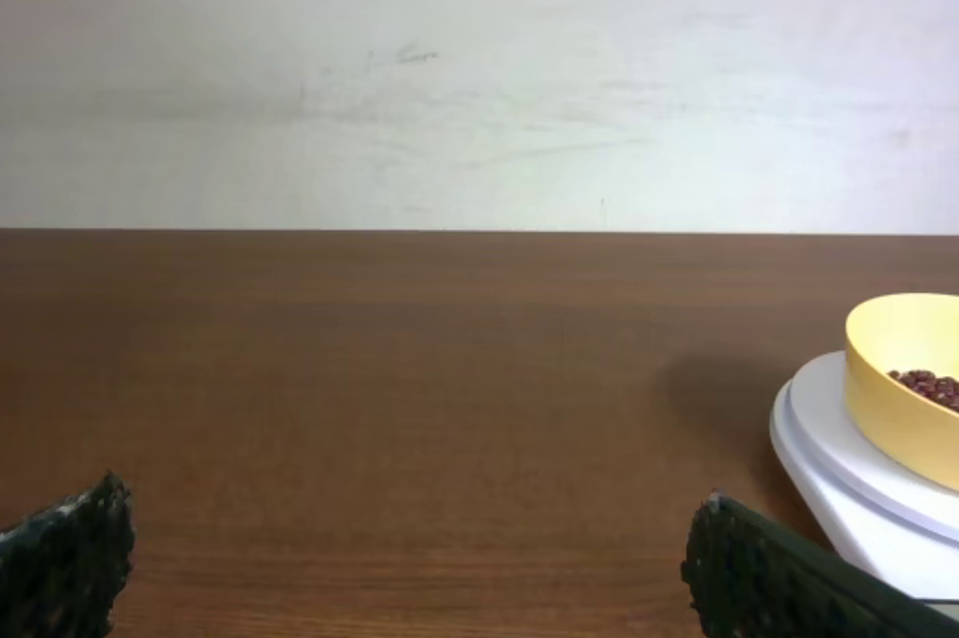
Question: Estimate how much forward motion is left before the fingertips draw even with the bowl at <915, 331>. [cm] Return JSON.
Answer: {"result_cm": 21.7}

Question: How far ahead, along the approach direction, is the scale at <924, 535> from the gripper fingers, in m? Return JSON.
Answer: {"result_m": 0.122}

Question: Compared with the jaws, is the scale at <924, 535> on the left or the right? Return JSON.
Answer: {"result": "right"}

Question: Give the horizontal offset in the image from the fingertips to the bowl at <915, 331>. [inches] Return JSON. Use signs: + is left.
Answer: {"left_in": -10.6}

